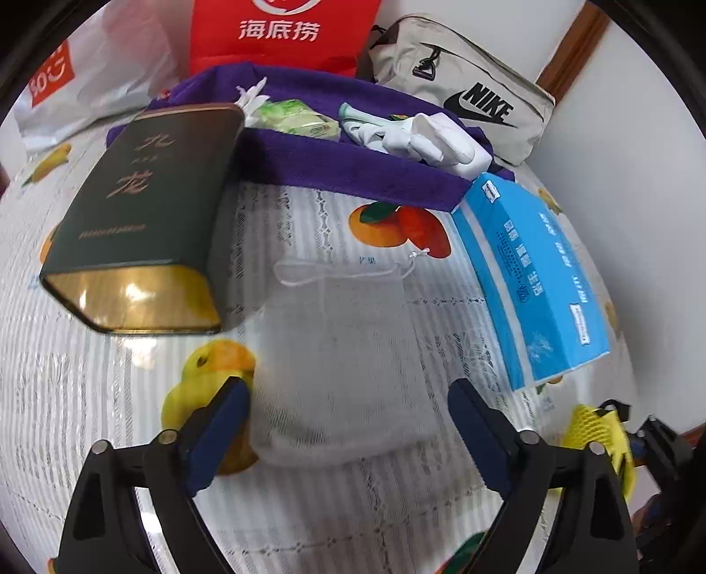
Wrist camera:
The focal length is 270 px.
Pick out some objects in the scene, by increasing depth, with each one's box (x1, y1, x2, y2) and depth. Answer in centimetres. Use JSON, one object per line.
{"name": "blue box", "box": [452, 173, 610, 389], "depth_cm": 12.8}
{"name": "white mesh drawstring bag", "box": [250, 253, 436, 467], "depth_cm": 12.9}
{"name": "purple fabric basket", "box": [149, 63, 493, 211], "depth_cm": 17.1}
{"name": "white glove", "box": [339, 103, 492, 181], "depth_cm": 17.1}
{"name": "green plastic package", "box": [257, 99, 341, 141], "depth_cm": 17.3}

